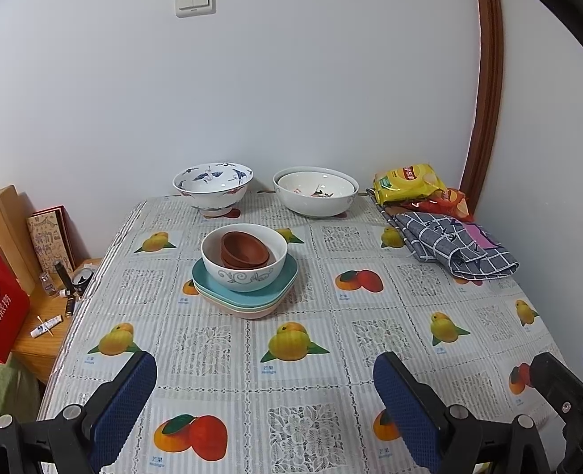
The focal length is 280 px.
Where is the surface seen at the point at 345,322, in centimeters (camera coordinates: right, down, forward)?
(7.8, 12.0, 37.5)

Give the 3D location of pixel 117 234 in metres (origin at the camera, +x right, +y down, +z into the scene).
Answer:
(-0.389, -0.018, 0.532)

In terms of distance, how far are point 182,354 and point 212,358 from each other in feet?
0.137

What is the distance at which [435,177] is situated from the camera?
2.037 ft

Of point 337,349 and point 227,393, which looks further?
point 337,349

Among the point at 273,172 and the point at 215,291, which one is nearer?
the point at 215,291

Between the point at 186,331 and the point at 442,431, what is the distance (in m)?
0.349

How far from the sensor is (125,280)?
0.413m

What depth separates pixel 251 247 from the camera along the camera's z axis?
421 mm

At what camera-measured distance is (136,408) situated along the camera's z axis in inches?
2.83

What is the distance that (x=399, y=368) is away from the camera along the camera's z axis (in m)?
0.094

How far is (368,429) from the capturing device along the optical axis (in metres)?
0.243

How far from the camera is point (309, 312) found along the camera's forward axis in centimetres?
38.6

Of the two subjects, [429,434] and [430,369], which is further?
[430,369]

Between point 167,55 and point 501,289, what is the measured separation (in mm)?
915

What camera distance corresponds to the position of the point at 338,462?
8.29 inches

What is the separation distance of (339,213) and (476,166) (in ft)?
1.764

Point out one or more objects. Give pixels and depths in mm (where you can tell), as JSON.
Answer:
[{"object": "white patterned bowl", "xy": [244, 279], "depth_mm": 347}, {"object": "folded checked cloth", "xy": [457, 244]}, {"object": "blue-and-white crane bowl", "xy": [214, 186]}, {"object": "large white bowl", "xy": [315, 190]}]
